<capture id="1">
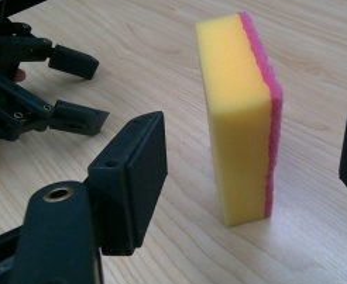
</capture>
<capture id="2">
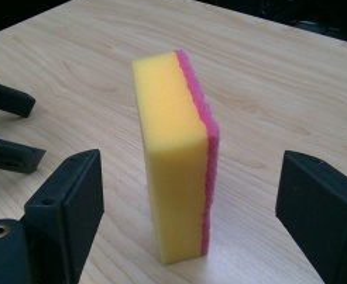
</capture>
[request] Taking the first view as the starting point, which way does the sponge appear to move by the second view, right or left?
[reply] left
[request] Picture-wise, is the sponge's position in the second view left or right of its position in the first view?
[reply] left
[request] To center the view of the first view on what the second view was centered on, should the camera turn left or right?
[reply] right
